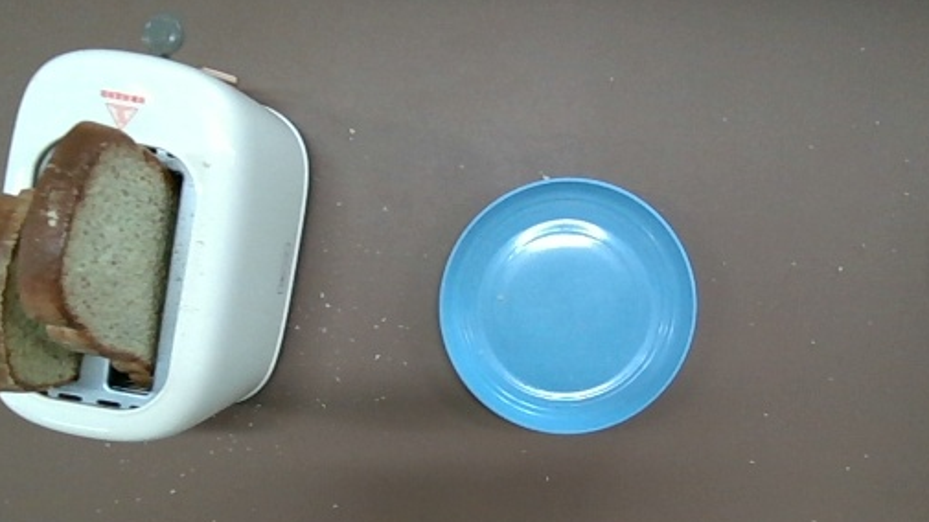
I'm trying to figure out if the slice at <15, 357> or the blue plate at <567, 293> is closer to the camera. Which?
The slice.

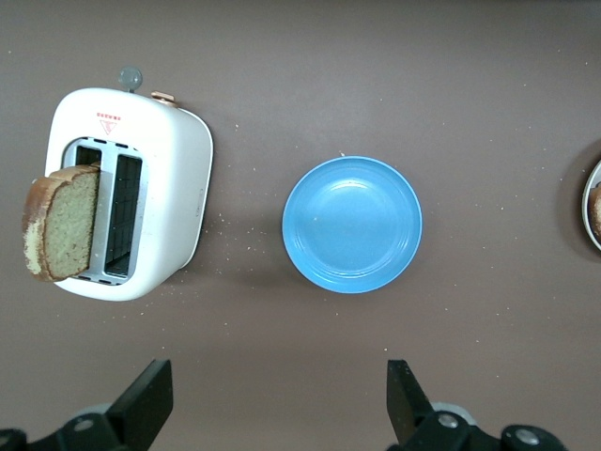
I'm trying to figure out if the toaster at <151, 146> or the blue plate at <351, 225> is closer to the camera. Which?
The toaster.

